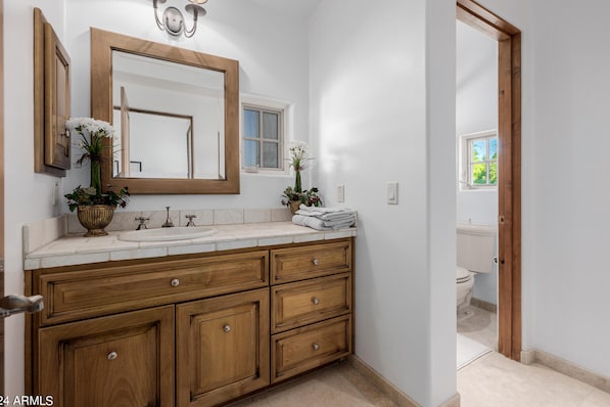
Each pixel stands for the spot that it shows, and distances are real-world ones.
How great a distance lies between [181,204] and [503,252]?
2140mm

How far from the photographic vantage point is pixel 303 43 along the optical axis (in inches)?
89.6

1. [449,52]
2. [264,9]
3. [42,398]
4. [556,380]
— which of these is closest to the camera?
[42,398]

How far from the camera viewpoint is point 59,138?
1.33 meters

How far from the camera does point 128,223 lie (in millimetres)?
1681

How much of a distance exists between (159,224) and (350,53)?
1617 millimetres

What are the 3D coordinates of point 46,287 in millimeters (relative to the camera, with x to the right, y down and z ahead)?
(-943, 307, 1049)

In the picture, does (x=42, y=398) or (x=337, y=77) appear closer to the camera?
(x=42, y=398)

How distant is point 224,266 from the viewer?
4.54 feet

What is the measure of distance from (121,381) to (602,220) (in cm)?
252

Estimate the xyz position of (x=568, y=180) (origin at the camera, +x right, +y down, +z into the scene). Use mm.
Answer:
(1571, -137, 1666)

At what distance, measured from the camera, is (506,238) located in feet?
6.07

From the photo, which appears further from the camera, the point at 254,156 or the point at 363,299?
the point at 254,156

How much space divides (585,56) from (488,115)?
39.7 inches

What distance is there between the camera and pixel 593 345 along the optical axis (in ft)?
5.21

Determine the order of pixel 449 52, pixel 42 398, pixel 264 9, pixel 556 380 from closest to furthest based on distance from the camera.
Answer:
pixel 42 398 → pixel 449 52 → pixel 556 380 → pixel 264 9

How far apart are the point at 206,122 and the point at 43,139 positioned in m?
0.88

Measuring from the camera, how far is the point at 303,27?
2.28m

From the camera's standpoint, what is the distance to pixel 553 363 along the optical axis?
68.5 inches

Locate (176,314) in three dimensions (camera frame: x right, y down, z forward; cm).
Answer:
(-57, 50, 128)

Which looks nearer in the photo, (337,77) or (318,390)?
(318,390)

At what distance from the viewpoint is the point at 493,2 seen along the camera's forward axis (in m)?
1.61

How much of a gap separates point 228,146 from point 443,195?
1381mm
